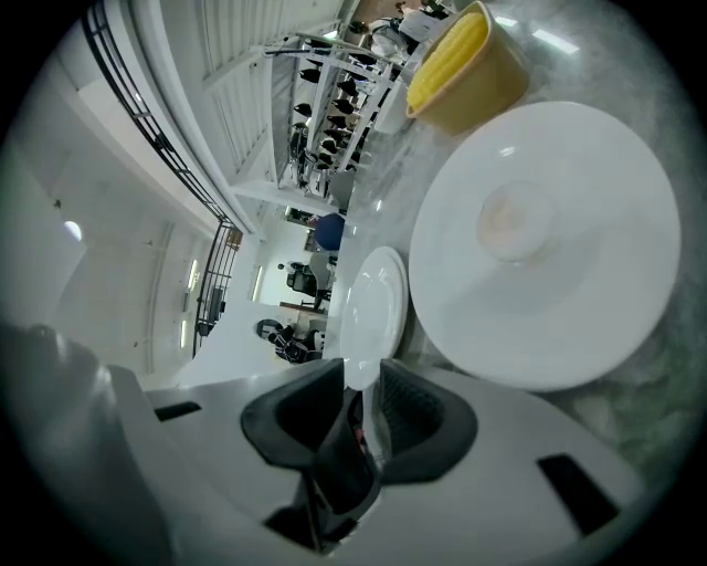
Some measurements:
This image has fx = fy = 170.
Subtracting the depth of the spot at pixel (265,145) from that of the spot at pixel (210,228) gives 2.04 m.
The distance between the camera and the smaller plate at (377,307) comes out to 0.18 m.
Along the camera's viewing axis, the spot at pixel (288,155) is 2.06 m out.
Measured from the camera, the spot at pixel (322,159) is 2.15 m away.
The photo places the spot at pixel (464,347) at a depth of 0.08 m.
